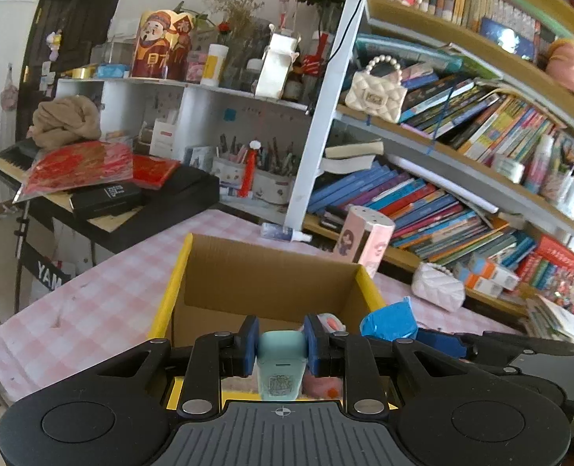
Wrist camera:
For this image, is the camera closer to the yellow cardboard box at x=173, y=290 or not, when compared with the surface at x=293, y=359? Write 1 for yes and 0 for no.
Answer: 0
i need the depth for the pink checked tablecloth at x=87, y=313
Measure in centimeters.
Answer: Close to 31.2 cm.
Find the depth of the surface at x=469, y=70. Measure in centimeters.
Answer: Around 49.9 cm.
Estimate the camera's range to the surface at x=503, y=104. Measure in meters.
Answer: 0.518 m from the camera.
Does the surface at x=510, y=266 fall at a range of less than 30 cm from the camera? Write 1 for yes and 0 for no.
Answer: 0
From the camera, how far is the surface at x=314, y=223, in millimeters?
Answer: 708 mm.
